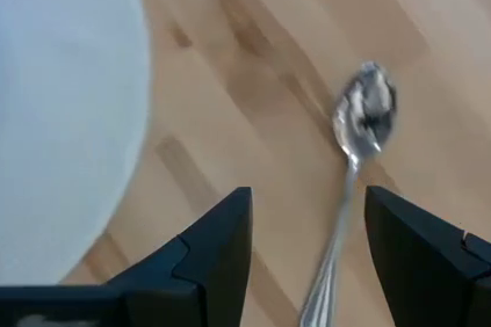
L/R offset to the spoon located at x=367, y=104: Right by 4.6 cm
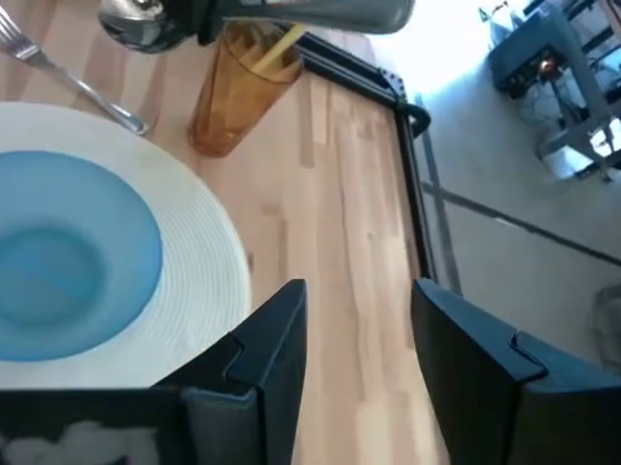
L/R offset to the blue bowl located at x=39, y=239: Left by 27.4 cm
